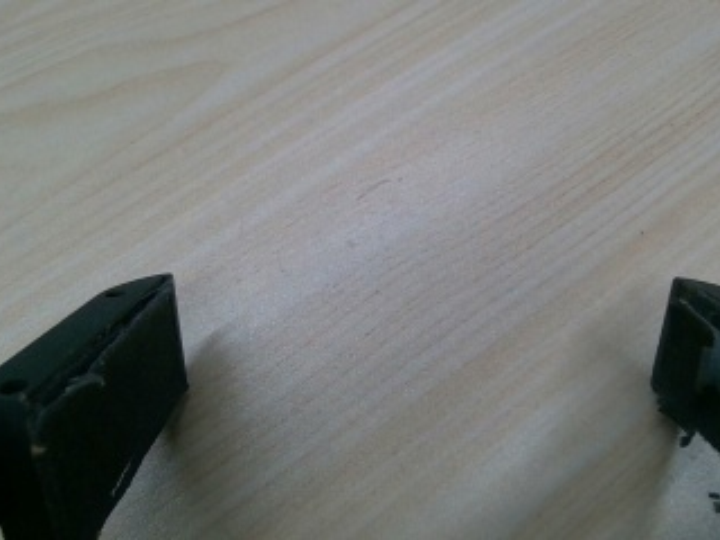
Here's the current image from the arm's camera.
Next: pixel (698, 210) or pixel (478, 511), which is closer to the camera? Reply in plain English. Should be pixel (478, 511).
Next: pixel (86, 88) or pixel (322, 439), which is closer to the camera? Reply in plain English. Should be pixel (322, 439).
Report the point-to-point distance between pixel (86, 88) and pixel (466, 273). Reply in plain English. Looks like 11.5 cm.
